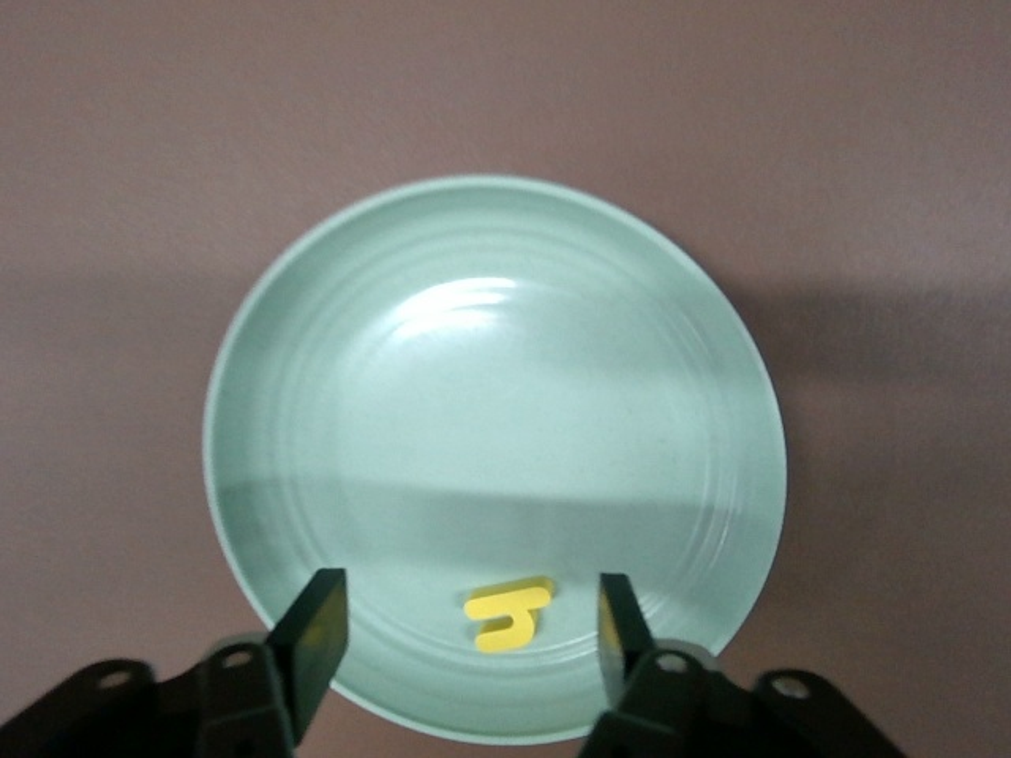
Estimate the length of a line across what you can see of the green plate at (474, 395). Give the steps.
Actual size ≈ 19.9 cm
Edges: (250, 601), (733, 309)
Size in pixels = √((733 − 250)² + (601 − 309)²) = 564 px
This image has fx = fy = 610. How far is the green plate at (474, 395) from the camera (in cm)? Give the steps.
Depth = focal length × actual size / size in pixels = 610 × 19.9 / 564 = 21.5 cm
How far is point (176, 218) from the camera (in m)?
0.235
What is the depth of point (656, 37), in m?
0.201
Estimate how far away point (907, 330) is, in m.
0.205
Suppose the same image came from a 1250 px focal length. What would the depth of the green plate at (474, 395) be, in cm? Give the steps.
Depth = focal length × actual size / size in pixels = 1250 × 19.9 / 564 = 44.1 cm
